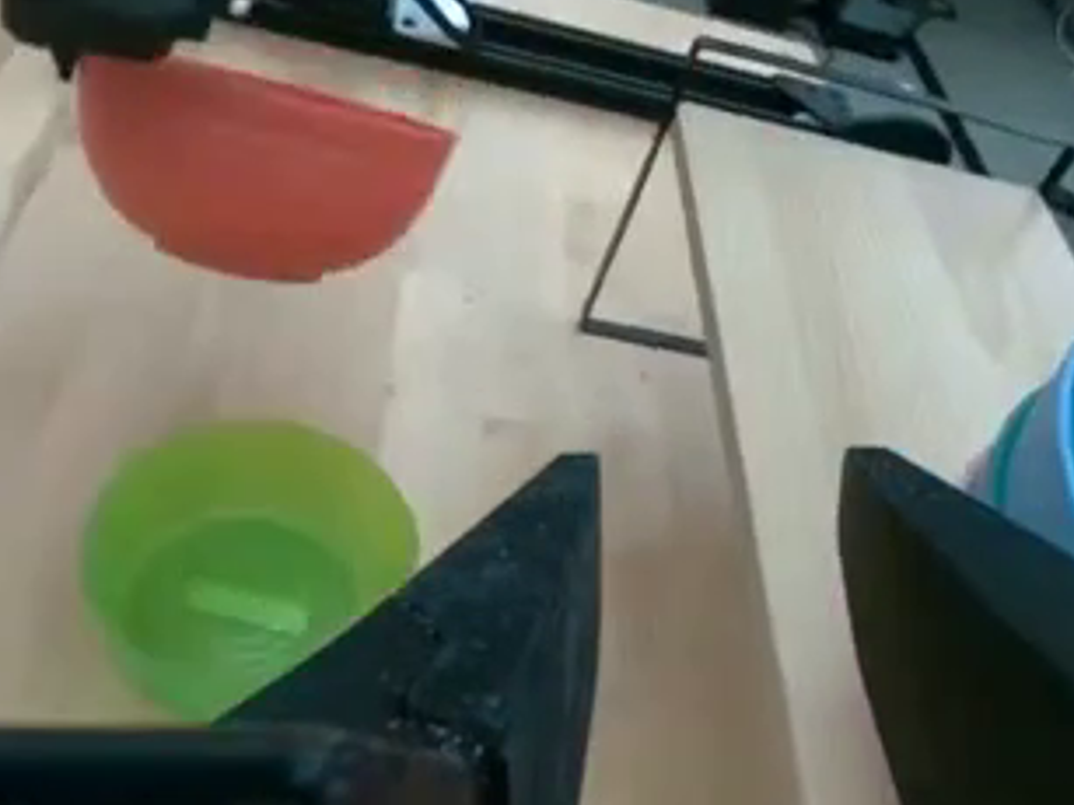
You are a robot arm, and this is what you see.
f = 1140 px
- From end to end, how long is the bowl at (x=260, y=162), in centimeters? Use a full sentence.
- The estimated length of the bowl at (x=260, y=162) is 11.9 cm.
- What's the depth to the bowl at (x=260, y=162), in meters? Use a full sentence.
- From where the picture was taken, the bowl at (x=260, y=162) is about 0.389 m away.
